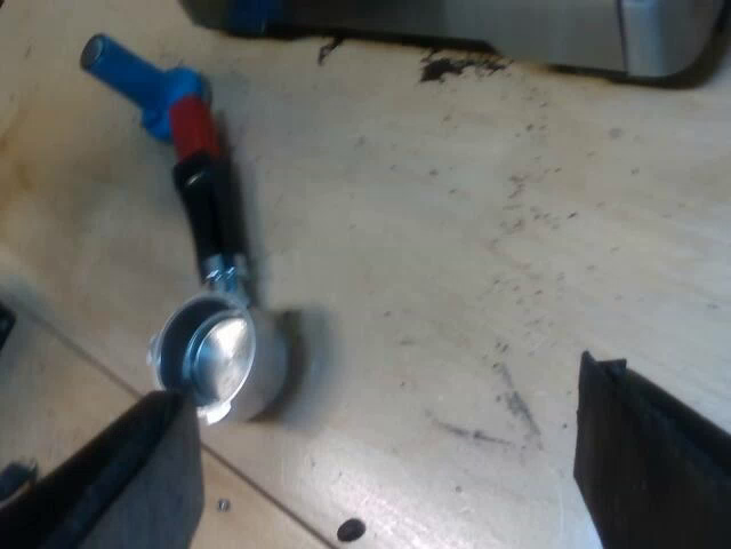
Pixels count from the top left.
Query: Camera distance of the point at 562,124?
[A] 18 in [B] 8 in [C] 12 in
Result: C
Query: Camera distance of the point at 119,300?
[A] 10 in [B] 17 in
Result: B
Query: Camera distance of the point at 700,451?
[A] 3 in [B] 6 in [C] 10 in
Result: A
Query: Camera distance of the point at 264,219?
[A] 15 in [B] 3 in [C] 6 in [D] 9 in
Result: A
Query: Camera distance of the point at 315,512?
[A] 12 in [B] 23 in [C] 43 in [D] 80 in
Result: A
